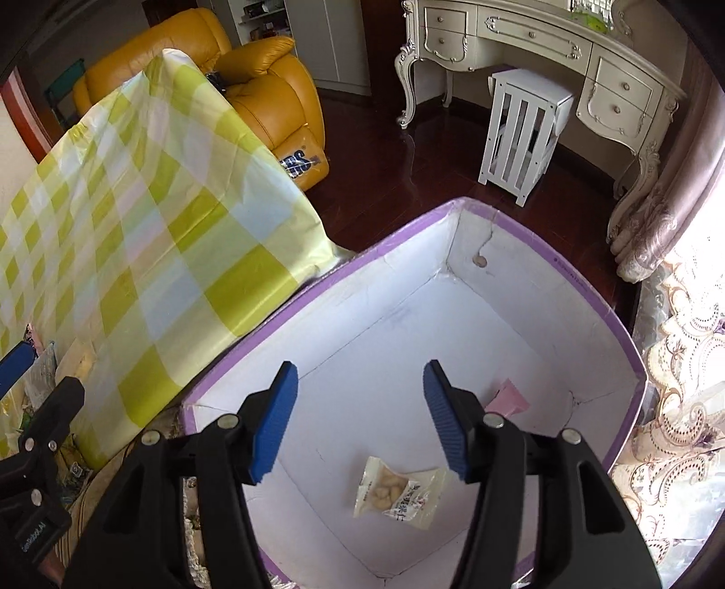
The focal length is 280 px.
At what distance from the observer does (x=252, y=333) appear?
18.5 centimetres

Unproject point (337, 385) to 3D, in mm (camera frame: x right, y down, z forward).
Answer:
(-24, 90, 277)

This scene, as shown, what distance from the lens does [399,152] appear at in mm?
1196

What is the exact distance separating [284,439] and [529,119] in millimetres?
1046

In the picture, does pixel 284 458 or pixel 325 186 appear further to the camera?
pixel 325 186

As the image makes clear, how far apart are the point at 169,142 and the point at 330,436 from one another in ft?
1.214

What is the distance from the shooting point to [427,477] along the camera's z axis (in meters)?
0.217

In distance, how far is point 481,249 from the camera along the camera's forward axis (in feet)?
0.854

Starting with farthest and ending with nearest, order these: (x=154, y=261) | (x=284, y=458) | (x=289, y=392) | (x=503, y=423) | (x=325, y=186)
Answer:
1. (x=325, y=186)
2. (x=284, y=458)
3. (x=154, y=261)
4. (x=289, y=392)
5. (x=503, y=423)

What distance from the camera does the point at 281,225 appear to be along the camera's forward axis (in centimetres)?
19.6

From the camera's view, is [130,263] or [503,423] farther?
[130,263]

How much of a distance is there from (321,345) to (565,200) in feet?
4.233

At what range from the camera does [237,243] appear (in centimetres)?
19.7

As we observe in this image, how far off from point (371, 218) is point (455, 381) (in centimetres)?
83.5

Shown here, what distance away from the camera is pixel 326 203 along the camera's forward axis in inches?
41.82

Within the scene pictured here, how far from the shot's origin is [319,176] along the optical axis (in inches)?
39.23

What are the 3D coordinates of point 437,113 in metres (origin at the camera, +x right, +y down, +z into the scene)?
(0.465, -1.128, 1.391)
